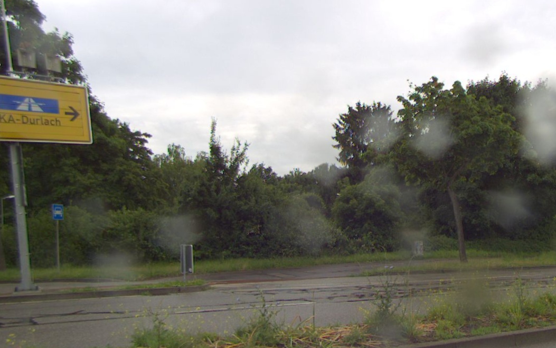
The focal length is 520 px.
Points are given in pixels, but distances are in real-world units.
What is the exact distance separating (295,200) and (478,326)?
2148cm

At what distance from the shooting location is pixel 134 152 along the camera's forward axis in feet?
135

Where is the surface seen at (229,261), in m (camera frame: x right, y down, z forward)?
(-2.31, 4.06, 25.38)

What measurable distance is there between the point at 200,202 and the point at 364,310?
859 inches

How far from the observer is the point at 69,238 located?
27.0 metres

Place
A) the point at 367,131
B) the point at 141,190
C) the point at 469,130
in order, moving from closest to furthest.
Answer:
the point at 469,130 → the point at 141,190 → the point at 367,131

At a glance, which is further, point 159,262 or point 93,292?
point 159,262

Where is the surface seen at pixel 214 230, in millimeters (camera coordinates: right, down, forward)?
(-3354, 2908, 28233)

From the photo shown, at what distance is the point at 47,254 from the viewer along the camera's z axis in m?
26.5

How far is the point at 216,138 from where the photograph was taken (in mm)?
28220

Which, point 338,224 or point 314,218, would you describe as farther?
point 338,224

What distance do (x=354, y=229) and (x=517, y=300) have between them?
25.2 meters

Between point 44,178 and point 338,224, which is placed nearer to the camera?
point 338,224

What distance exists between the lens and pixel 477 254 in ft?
85.2

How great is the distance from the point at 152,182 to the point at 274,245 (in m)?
15.0

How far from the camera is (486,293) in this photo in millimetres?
7493

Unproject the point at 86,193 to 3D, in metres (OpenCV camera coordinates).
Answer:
(-12.74, 1.34, 36.82)

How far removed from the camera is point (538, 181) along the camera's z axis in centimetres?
3205

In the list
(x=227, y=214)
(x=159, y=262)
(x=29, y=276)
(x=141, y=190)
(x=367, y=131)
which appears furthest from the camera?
(x=367, y=131)

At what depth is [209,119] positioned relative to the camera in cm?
2747

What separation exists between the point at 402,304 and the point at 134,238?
22304 millimetres

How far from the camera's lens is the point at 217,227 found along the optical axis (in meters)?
27.7

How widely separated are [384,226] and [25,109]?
22.8 meters
